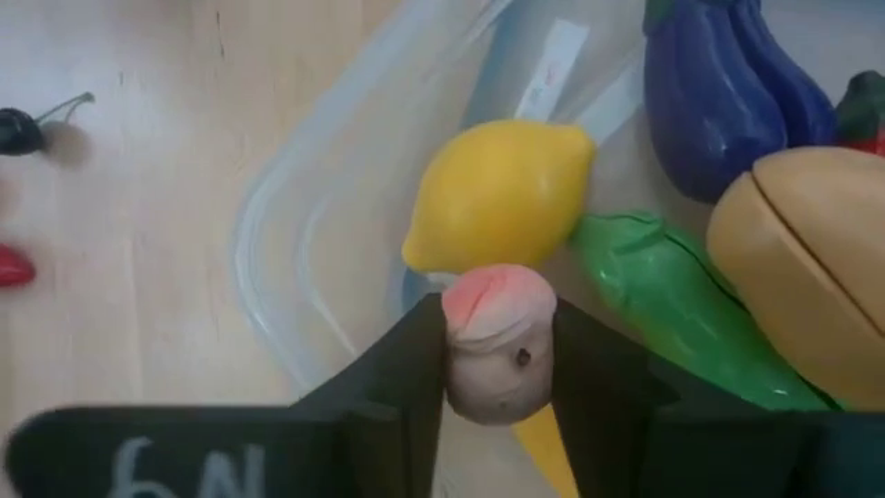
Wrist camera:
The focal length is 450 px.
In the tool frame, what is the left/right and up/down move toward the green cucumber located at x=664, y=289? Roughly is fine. right by 5 cm, then up by 1 cm
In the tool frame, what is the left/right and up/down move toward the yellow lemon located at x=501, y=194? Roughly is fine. right by 1 cm, then up by 3 cm
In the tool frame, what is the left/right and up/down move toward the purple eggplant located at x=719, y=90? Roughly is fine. right by 6 cm, then up by 5 cm
